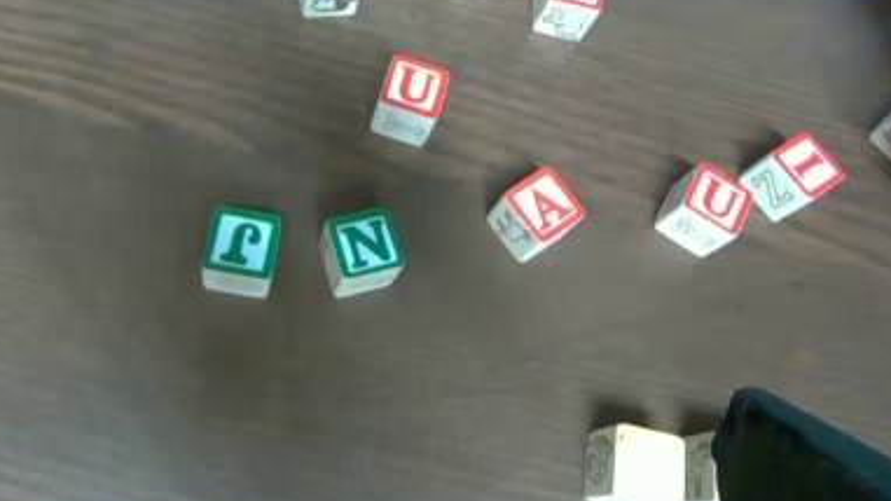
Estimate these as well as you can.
Question: How far does the camera sit from the green-faced cube at (239, 256)?
a) 918 millimetres
b) 547 millimetres
c) 326 millimetres
Answer: c)

Question: What gripper opening do I need for the green-faced cube at (239, 256) in mm?
Answer: 30 millimetres

